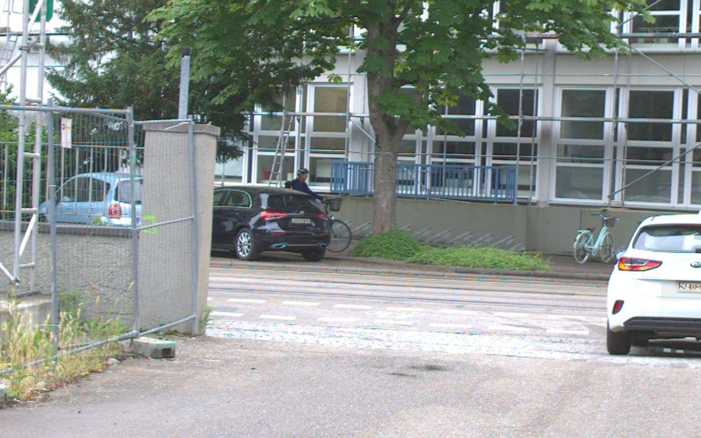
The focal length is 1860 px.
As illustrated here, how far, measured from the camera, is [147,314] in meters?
17.1

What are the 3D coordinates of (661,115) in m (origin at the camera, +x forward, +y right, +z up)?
(50.28, 8.43, 2.79)

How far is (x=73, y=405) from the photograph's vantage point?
39.6 feet

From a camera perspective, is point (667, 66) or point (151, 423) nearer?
point (151, 423)

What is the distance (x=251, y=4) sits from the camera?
3981 centimetres

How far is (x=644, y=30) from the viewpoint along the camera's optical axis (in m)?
44.3

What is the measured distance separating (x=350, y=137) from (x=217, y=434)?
43881 mm

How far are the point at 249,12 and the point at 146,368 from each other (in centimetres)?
2406

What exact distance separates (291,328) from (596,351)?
315 centimetres

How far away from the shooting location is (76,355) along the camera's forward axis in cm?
1342

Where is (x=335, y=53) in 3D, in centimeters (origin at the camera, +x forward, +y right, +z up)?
(4212, -34, 374)

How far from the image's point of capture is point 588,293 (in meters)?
27.7

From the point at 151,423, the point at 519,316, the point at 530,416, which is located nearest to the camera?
the point at 151,423

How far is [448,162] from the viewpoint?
46.6 meters

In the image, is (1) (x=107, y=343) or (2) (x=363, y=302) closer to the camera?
(1) (x=107, y=343)

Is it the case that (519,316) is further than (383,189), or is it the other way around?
(383,189)

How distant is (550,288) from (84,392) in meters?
17.2

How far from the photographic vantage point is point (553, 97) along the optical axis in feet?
152

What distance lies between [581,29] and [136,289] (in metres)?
21.9

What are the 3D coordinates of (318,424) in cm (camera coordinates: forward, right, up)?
(1171, -20, -129)

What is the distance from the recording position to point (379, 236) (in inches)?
1512

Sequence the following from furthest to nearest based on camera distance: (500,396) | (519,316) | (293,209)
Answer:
(293,209)
(519,316)
(500,396)

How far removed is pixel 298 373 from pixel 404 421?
2631 mm
